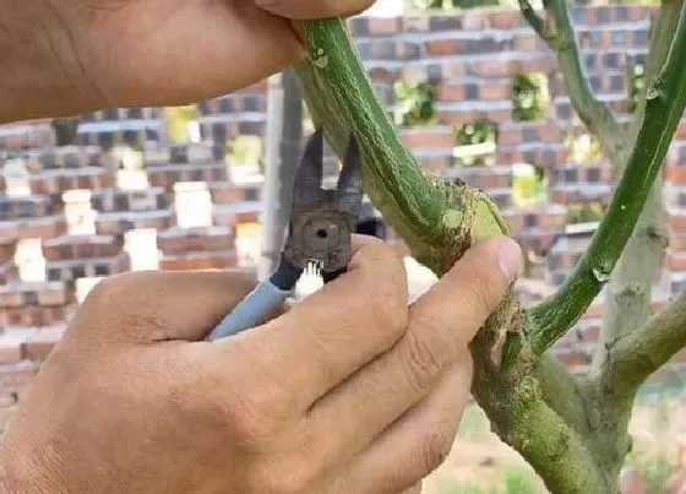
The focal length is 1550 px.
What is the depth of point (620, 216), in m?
0.493
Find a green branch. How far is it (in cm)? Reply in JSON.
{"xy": [388, 153], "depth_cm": 43.9}
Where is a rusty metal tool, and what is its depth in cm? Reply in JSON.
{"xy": [308, 234], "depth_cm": 44.9}
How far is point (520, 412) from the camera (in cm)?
52.0
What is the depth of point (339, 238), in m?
0.451
